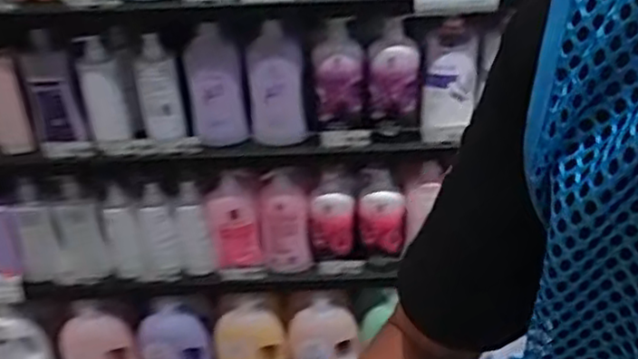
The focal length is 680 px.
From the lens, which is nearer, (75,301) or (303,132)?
(303,132)

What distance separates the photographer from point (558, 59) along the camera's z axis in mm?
265

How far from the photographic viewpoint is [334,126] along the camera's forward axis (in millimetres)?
1314

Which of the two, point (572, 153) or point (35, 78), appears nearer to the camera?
point (572, 153)

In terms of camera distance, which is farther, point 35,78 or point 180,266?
point 180,266

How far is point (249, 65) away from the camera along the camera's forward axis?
4.143ft

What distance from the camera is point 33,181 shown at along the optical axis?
147.5 centimetres

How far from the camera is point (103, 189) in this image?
1.462 metres

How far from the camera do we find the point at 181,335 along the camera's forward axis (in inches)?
64.10

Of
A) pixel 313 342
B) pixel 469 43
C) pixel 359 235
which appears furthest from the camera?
pixel 313 342

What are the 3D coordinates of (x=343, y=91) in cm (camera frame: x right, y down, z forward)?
(4.7, -16.6, 128.3)

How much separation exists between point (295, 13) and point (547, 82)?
0.985 metres

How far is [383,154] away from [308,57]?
0.248m

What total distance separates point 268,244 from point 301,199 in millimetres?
139

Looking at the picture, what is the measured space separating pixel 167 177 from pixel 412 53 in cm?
56.2

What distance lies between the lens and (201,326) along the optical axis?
163.4cm

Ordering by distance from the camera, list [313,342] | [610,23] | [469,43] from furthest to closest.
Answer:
1. [313,342]
2. [469,43]
3. [610,23]

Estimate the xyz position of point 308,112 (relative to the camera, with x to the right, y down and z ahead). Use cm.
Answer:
(-2.0, -13.0, 133.4)

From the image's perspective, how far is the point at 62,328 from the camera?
1630mm

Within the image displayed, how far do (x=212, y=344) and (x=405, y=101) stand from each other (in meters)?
0.769

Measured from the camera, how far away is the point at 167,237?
151.7 centimetres

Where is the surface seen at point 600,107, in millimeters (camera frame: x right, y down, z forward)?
(107, -27, 259)

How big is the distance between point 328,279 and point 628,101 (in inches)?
51.76
